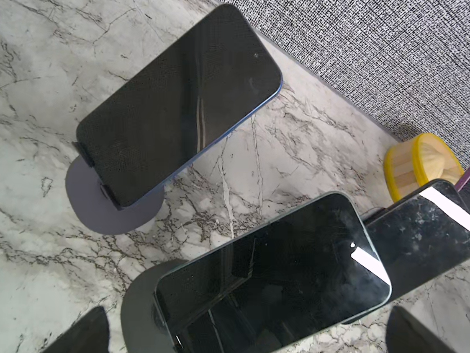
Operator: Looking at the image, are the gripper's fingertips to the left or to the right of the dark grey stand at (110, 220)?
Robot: right
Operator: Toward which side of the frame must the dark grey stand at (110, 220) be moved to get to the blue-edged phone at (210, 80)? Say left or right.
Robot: right
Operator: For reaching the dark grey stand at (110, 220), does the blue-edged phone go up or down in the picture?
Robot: down
